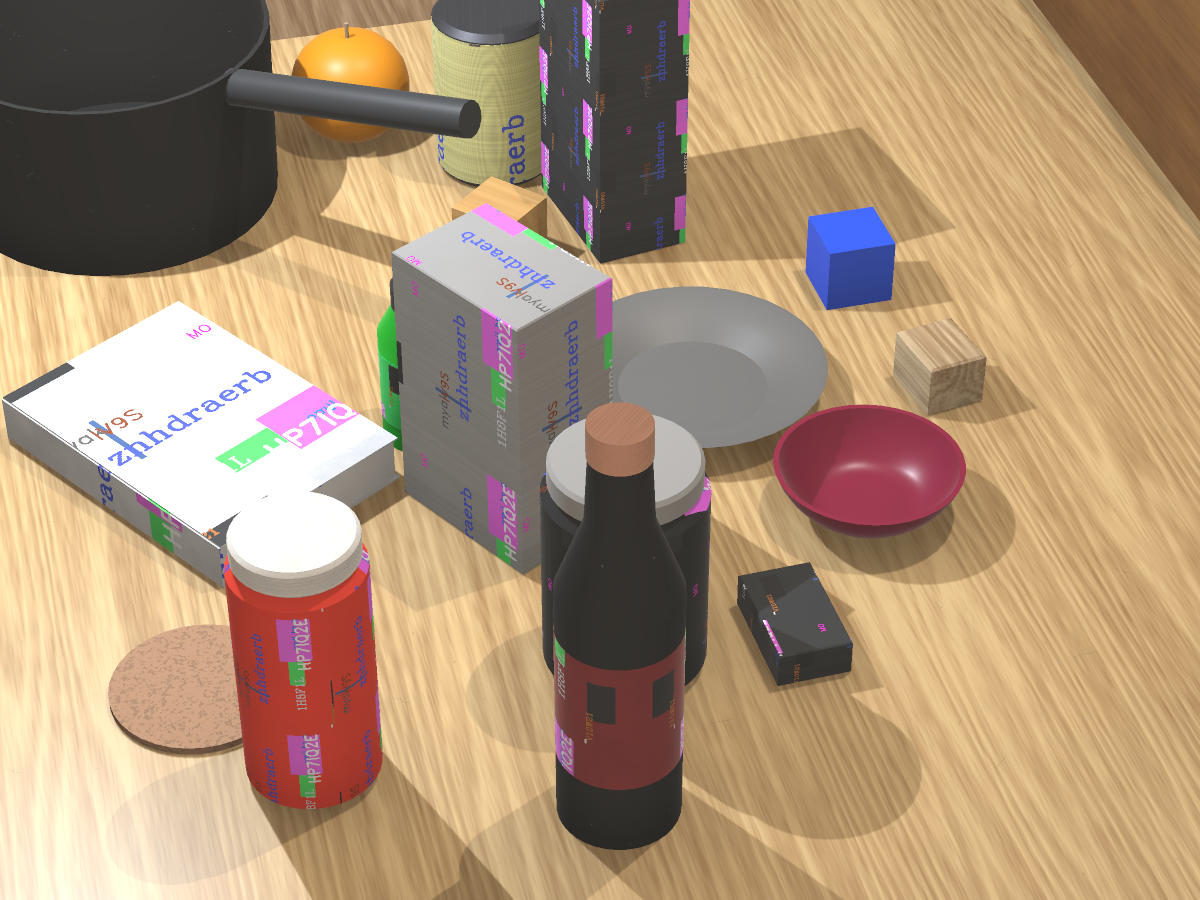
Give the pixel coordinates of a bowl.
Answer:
(869, 469)

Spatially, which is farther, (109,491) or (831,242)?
(831,242)

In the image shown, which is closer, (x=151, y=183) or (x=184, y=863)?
(x=184, y=863)

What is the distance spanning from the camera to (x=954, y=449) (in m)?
1.529

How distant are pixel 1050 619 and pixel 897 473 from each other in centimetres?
13.3

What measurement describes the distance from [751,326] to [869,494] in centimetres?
15.4

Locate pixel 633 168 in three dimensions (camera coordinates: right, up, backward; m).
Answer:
(0.020, 0.166, -1.684)

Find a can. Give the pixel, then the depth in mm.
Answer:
(495,76), 1726 mm

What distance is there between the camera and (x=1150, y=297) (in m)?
1.689

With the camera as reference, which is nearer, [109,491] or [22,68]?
[109,491]

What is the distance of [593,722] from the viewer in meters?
1.293

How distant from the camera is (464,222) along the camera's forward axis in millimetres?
1469

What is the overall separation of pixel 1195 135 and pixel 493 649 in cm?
58.4

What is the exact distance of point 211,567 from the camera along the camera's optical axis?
1.486 metres

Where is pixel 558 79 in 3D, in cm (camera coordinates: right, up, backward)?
(-2.5, 22.1, -170.1)

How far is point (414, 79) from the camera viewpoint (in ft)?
6.179

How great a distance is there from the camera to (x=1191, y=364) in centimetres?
163.7

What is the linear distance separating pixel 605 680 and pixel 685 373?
0.383 m

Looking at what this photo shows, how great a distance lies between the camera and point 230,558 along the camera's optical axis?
128.4 centimetres
